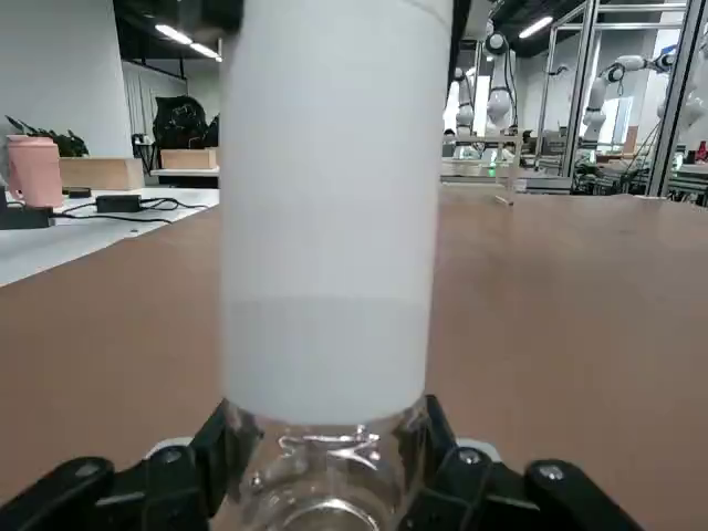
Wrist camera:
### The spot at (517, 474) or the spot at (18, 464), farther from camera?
the spot at (18, 464)

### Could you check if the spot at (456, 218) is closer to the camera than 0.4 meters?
no

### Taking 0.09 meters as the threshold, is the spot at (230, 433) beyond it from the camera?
yes

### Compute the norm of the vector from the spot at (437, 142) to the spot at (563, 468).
0.079 meters

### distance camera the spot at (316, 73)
0.079 meters

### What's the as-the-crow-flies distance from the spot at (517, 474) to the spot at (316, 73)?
0.102 meters

